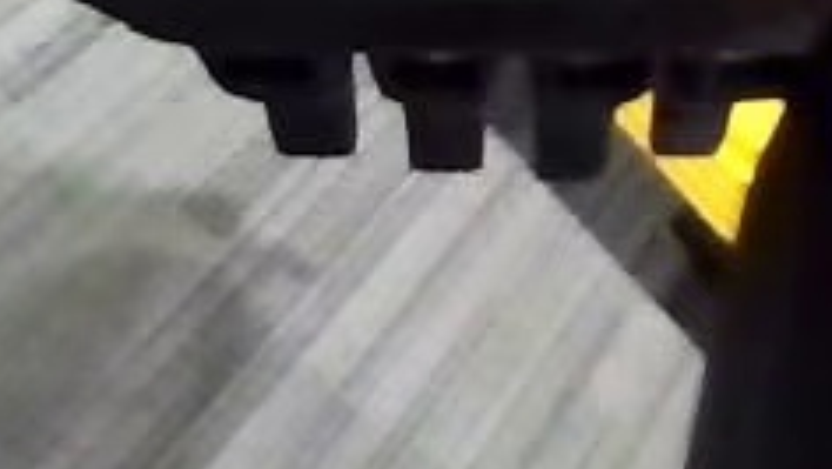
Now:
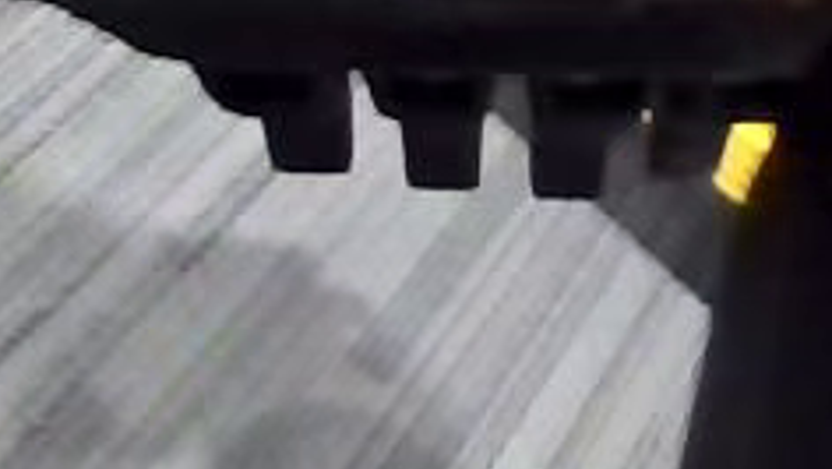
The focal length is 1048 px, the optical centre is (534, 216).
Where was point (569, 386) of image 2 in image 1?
[408, 257]
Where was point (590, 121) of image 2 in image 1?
on the gripper
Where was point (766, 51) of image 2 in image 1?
on the gripper
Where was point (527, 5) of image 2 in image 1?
on the gripper
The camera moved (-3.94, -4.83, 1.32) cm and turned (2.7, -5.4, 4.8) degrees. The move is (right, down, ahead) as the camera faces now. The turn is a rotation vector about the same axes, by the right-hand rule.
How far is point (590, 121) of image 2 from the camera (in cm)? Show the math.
Match in image 1: it moves with the camera, so can't triangulate
Estimated depth ≈ 11.1 cm
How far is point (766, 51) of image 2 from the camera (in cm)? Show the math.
Match in image 1: it moves with the camera, so can't triangulate
Estimated depth ≈ 6.8 cm
